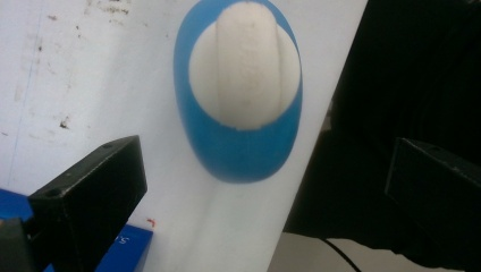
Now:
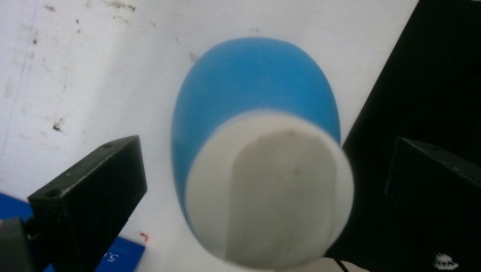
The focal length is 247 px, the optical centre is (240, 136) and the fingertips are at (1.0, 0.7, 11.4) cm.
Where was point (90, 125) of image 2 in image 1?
[94, 120]
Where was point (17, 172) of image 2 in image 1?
[28, 171]
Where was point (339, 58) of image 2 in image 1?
[311, 40]
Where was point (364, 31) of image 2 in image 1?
[331, 14]
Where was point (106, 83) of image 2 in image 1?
[106, 80]
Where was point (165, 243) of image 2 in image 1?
[172, 227]
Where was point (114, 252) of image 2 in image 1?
[124, 235]
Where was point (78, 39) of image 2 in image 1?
[79, 43]
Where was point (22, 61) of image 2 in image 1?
[29, 67]
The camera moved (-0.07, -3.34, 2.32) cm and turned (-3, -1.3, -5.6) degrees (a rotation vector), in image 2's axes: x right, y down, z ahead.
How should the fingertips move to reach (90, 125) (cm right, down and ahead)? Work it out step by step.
In image 1: (94, 120)
Lens distortion: small
Corrected for the turn = (94, 120) rotated by (3, 1.3, 5.6) degrees = (103, 93)
Parallax in y = 93 - 125 = -32 px
Pixels from centre = 93 - 136 = -43 px
Depth = (focal length * move down - pixels from centre * move ahead) / parallax = (247 * (-3.34) - (-43) * 2.32) / (-32) = (-824.98 - (-99.76)) / (-32) = -725.22 / (-32) = 22.7 cm
Right of the camera: about -14.0 cm
Down from the camera: about -1.0 cm
Offset = (right, down, depth) - fingertips = (-14.0, -1.0, 22.7) - (1.0, 0.7, 11.4) = (-15.0, -1.7, 11.3) cm
Between the fingers? no
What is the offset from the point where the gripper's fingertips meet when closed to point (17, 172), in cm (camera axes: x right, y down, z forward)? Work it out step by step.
In image 1: (28, 171)
Lens distortion: small
Corrected for the turn = (28, 171) rotated by (3, 1.3, 5.6) degrees = (37, 137)
Parallax in y = 137 - 172 = -35 px
Pixels from centre = 137 - 136 = 1 px
Depth = (focal length * move down - pixels from centre * move ahead) / parallax = (247 * (-3.34) - 1 * 2.32) / (-35) = (-824.98 - 2.32) / (-35) = -827.3 / (-35) = 23.6 cm
Right of the camera: about -21.6 cm
Down from the camera: about 3.5 cm
Offset = (right, down, depth) - fingertips = (-21.6, 3.5, 23.6) - (1.0, 0.7, 11.4) = (-22.6, 2.8, 12.2) cm
Between the fingers? no
